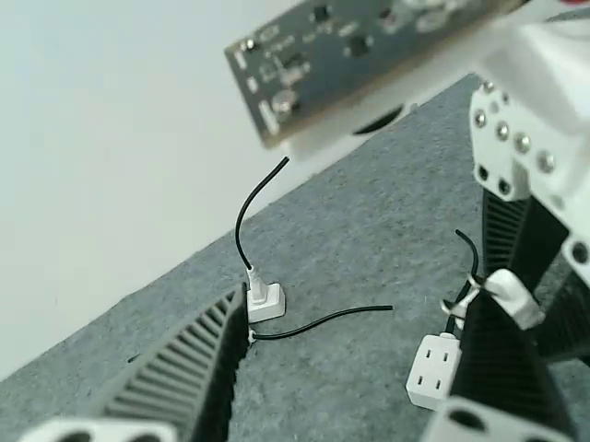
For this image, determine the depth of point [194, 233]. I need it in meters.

0.559 meters

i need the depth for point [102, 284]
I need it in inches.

20.9 inches

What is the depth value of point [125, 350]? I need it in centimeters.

46.7 centimeters

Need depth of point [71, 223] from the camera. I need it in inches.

19.2 inches

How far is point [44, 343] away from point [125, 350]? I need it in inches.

5.4 inches

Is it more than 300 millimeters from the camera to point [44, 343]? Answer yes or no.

yes

